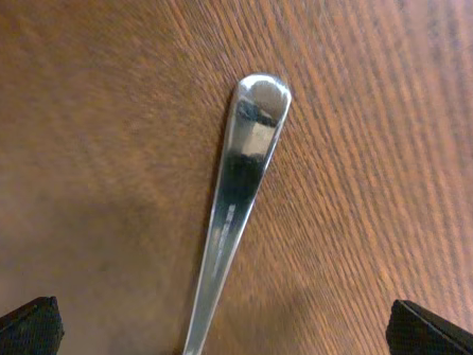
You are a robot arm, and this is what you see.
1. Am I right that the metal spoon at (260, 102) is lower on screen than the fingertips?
no
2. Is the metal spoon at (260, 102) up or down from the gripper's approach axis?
up
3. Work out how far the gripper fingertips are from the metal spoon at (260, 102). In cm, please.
7.1
